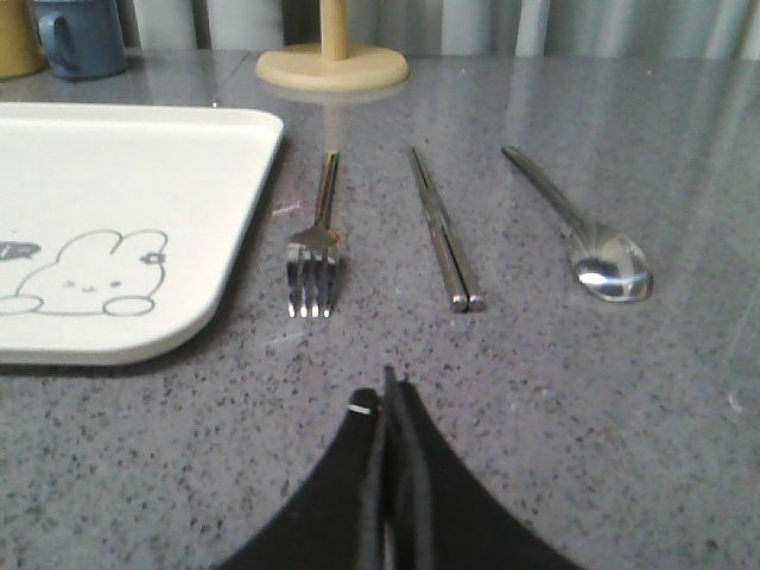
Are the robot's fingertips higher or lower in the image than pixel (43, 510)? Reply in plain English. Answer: The robot's fingertips are higher in the image.
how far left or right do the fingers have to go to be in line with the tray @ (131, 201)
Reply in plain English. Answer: The sideways correction needed to align the end effector with the tray is 14cm to the left.
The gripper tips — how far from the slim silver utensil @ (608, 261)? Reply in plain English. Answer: Measured from the fingertips, the slim silver utensil @ (608, 261) is 20cm away.
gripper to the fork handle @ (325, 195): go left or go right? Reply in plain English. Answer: Aligning the TCP with the fork handle @ (325, 195) requires a shift to the left.
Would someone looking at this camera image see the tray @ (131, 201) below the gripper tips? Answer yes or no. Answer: No.
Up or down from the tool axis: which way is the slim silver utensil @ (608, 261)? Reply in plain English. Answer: To aim directly at the slim silver utensil @ (608, 261), the end effector must shift, in its own frame, down.
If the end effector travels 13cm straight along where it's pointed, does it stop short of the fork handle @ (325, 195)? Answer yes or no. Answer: Yes.
